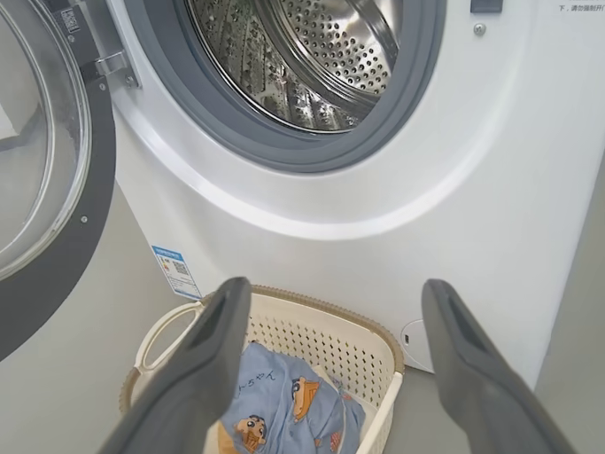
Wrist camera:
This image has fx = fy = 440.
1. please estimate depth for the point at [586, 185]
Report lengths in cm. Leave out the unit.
33.2
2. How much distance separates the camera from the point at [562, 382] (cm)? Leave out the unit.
54.1
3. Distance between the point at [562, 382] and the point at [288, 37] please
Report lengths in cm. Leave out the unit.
68.3
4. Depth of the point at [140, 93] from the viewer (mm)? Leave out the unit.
550
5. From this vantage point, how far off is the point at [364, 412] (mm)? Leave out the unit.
551
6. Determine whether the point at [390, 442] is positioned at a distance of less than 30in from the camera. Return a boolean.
True
